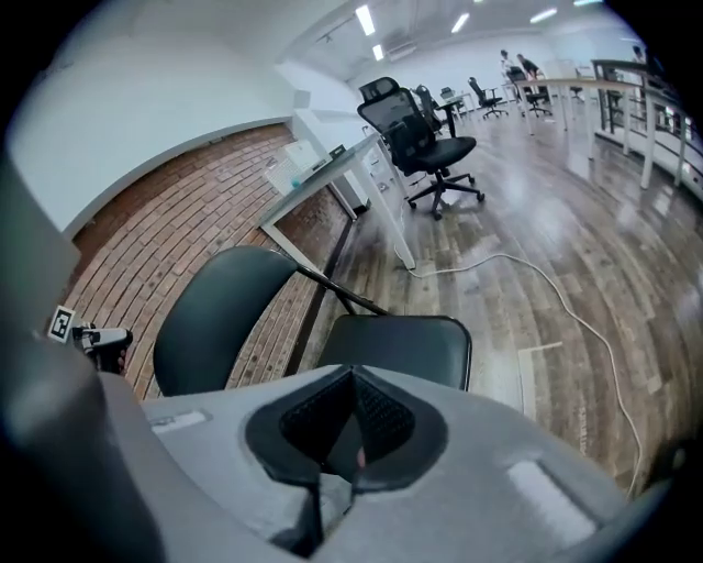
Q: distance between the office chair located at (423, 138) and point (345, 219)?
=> 47.5 inches.
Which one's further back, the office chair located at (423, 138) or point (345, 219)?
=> Point (345, 219).
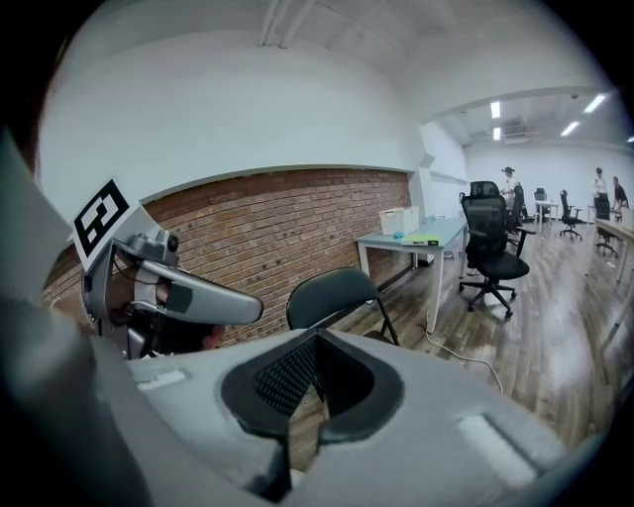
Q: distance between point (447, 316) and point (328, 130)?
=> 75.4 inches.
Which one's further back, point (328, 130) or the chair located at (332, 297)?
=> Point (328, 130).
